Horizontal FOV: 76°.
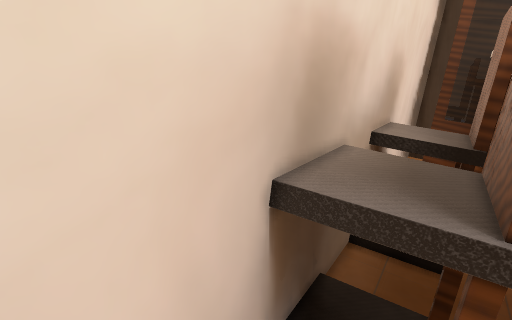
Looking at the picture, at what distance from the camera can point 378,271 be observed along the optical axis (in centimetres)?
117.4

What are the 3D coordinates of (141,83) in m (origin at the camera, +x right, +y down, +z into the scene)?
(-0.098, -0.065, 0.280)

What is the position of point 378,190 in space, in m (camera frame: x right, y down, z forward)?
(0.212, 0.053, 0.566)

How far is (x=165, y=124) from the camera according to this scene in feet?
1.03

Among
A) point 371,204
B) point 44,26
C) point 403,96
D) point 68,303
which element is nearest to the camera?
point 44,26

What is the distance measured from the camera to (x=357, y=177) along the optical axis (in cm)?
62.8

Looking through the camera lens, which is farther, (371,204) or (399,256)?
(399,256)

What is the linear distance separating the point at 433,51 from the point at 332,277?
2539 mm

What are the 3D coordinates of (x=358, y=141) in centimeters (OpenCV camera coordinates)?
(33.7, -6.1, 107.7)

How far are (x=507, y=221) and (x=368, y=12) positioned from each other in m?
0.60

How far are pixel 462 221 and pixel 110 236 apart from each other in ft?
1.53

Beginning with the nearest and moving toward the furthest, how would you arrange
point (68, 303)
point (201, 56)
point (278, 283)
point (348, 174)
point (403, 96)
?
point (68, 303), point (201, 56), point (348, 174), point (278, 283), point (403, 96)

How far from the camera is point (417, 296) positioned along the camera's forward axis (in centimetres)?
105.9

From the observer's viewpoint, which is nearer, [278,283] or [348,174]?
[348,174]

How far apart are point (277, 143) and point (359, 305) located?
0.62 metres

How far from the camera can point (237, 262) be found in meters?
0.52

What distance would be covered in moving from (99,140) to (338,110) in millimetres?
641

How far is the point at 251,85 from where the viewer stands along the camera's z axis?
43.2cm

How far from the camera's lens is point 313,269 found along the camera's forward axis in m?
0.95

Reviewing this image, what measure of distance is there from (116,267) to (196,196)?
115mm

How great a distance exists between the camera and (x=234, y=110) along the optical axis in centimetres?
41.1

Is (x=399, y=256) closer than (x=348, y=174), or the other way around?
(x=348, y=174)

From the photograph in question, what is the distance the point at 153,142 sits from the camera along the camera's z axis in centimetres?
30.7
